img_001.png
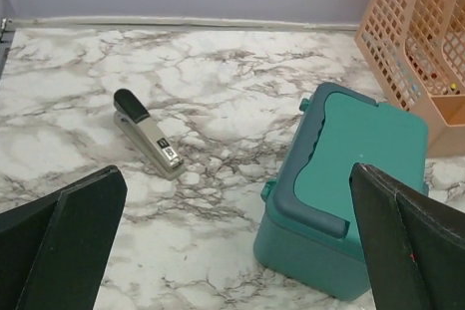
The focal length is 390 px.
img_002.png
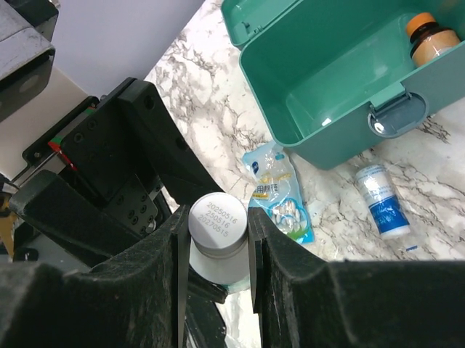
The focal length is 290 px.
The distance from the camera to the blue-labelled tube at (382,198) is 0.31 m.
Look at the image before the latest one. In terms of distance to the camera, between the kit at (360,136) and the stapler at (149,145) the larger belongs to the stapler.
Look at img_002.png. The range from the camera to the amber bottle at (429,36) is 0.31 m.
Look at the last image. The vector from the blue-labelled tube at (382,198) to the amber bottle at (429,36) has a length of 0.18 m.
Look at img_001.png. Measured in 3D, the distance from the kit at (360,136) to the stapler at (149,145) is 0.29 m.
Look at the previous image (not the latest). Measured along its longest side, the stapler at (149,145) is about 0.15 m.
